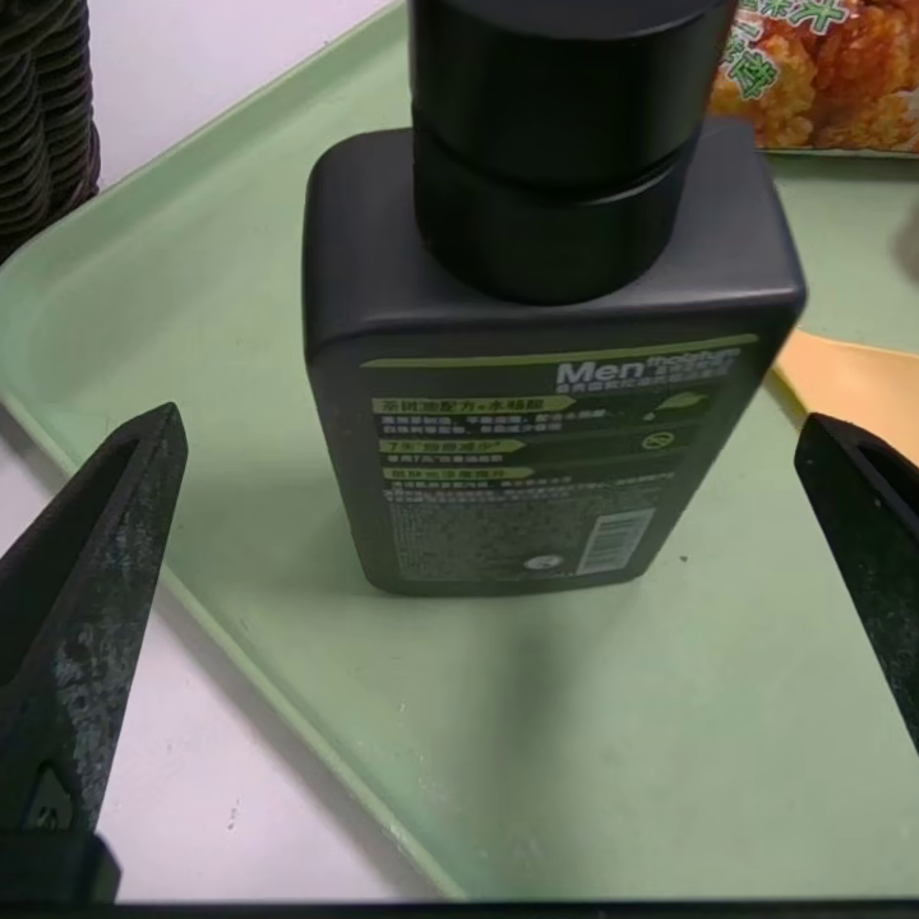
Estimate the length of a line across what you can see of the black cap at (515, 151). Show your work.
Real size: about 2.9 cm
Edge pixels: (416, 151), (691, 151)
Apparent size = 691 - 416 = 275 px
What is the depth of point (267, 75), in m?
0.272
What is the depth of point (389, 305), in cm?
9.8
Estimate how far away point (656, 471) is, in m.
0.134
